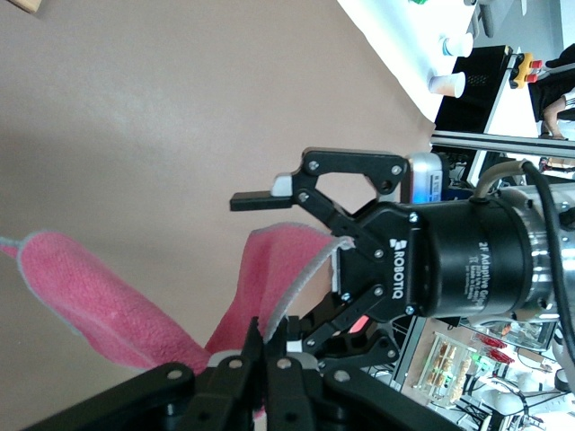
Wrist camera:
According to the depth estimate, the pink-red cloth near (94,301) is 16.6 centimeters from the camera.
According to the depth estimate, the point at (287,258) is 16.7 centimeters from the camera.
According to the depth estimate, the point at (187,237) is 61.2 centimeters from the camera.
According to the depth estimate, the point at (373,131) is 95.2 centimeters from the camera.
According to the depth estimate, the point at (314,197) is 21.7 centimeters from the camera.
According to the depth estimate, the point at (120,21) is 46.0 centimeters from the camera.
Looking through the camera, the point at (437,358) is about 175.9 centimeters away.
